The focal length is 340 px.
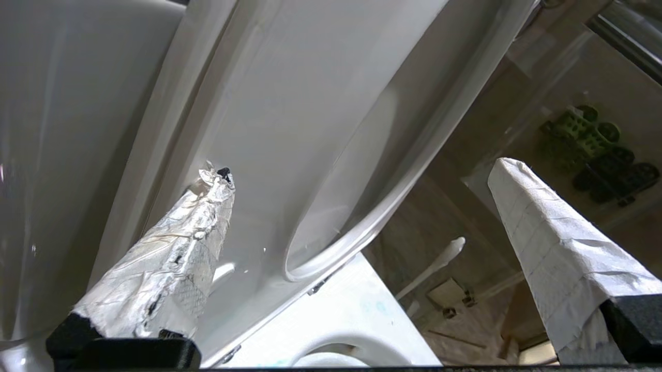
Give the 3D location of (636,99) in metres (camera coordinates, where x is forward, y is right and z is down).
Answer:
(1.237, 1.115, -0.330)

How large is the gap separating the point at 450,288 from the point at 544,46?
3.690 feet

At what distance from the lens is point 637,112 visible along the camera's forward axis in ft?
4.078

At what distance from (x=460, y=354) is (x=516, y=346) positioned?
321mm

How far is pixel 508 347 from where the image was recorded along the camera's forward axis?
1236mm

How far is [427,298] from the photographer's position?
2.742 ft

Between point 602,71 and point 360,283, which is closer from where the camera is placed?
point 360,283

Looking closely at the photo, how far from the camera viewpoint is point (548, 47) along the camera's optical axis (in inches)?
52.49

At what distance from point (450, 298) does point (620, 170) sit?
1036 mm

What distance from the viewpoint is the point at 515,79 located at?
55.61 inches

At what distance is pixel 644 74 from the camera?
1.211 meters

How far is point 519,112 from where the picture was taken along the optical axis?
1.440 m

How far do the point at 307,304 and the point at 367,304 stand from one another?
0.112 meters

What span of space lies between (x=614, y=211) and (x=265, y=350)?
5.123 feet

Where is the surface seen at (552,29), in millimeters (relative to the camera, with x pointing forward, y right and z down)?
(1316, 855, -630)

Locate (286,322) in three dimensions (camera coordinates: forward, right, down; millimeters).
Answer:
(391, -56, 155)

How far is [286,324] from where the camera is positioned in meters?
0.389

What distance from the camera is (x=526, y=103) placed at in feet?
4.654

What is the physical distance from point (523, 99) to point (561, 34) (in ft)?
0.873
